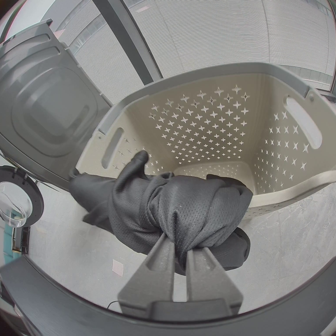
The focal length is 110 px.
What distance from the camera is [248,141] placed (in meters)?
0.282

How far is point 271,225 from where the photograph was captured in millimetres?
243

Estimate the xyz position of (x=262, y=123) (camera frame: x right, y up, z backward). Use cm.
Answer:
(22.5, 10.7, -20.7)

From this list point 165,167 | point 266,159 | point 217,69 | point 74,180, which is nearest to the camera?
point 74,180

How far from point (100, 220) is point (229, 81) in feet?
1.032

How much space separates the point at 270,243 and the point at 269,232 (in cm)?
3.3

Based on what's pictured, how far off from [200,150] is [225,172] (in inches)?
4.98

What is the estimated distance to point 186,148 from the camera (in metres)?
0.382

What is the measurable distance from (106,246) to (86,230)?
0.220 metres

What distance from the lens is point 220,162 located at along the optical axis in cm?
40.6

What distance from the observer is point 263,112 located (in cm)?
18.8

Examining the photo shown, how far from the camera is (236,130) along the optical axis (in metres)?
0.270

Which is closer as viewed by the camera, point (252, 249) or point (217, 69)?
point (217, 69)

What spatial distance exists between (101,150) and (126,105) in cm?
12.8

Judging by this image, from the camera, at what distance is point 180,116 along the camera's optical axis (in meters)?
0.279

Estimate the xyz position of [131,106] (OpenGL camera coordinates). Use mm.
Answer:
(-94, 151, -258)

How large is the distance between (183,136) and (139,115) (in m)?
0.143

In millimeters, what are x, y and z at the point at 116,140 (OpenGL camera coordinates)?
(-121, 64, -255)

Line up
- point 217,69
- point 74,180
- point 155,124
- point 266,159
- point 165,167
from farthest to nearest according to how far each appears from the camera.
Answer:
point 165,167
point 155,124
point 266,159
point 217,69
point 74,180

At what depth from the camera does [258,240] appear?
242 millimetres

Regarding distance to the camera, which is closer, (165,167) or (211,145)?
(211,145)

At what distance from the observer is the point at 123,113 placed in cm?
26.1
